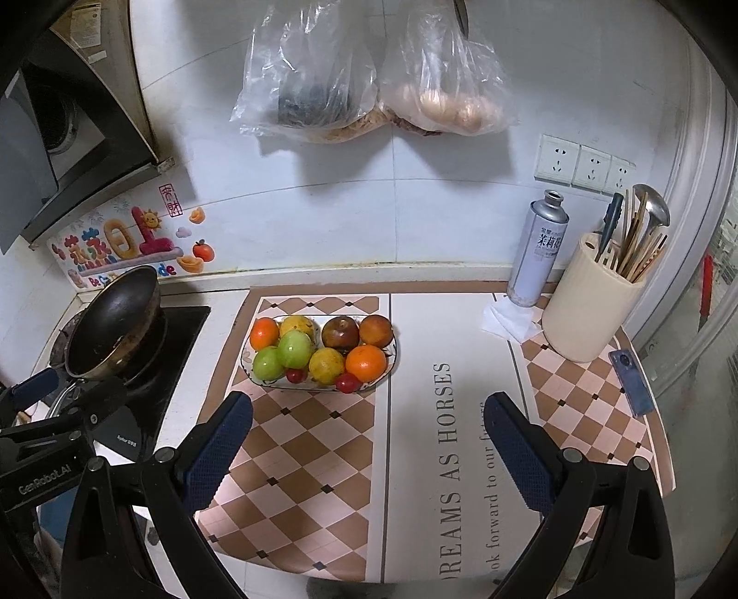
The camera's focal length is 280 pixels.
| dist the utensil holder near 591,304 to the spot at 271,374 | 538 millimetres |
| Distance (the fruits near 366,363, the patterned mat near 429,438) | 149 millimetres |
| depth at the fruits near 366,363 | 421 millimetres |
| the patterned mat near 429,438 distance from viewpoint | 385 millimetres |
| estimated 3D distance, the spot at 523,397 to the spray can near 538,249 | 263 millimetres |
